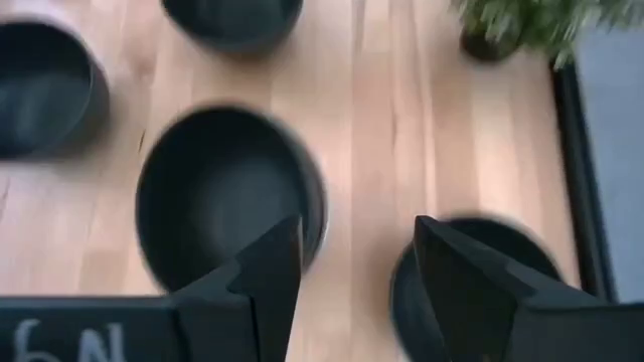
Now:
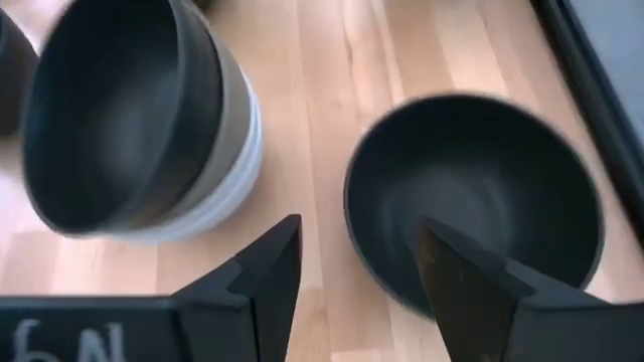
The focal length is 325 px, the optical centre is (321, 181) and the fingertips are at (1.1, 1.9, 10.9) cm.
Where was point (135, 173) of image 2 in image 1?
[222, 246]
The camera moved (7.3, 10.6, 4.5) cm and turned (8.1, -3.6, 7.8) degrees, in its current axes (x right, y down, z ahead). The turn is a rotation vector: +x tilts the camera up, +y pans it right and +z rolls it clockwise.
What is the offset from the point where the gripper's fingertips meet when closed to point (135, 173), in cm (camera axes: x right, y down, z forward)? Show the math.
Same point in image 1: (222, 246)
Lens distortion: small
With the camera's turn undone = (222, 246) rotated by (-8.1, 3.6, -7.8) degrees = (253, 306)
Parallax in y = 306 - 173 = 133 px
Pixels from centre = 306 - 181 = 125 px
Depth = (focal length * move down - pixels from centre * move ahead) / parallax = (325 * 10.6 - 125 * 4.5) / 133 = (3445 - 562.5) / 133 = 2882.5 / 133 = 21.7 cm
Right of the camera ≈ -12.6 cm
Down from the camera ≈ -0.5 cm
From the fingertips = (right, down, depth) - fingertips = (-12.6, -0.5, 21.7) - (1.1, 1.9, 10.9) = (-13.7, -2.4, 10.8) cm
Would the fingertips close on that exact spot? no
